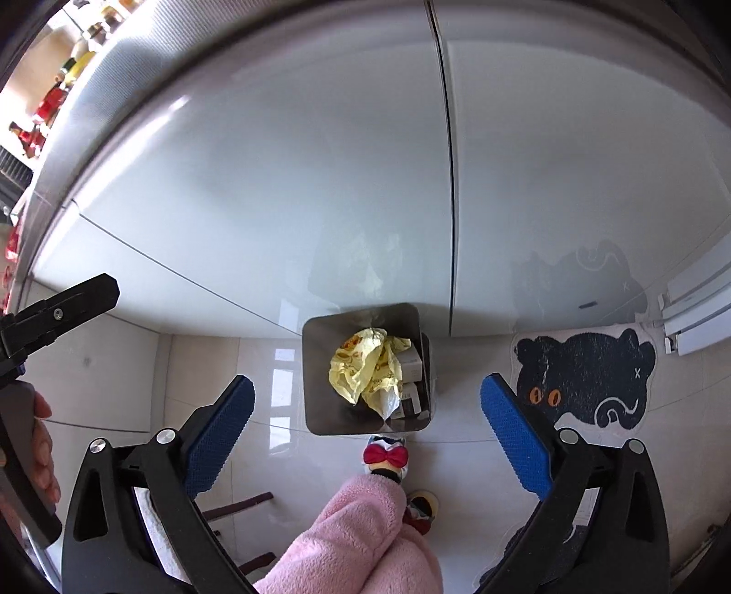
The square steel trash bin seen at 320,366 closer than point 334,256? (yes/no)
no
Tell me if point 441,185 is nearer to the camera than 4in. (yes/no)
no
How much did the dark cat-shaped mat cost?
Can't tell from the photo
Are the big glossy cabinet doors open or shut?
The big glossy cabinet doors are shut.
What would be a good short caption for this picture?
Gripper above a kitchen trash bin
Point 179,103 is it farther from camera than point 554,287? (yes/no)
no
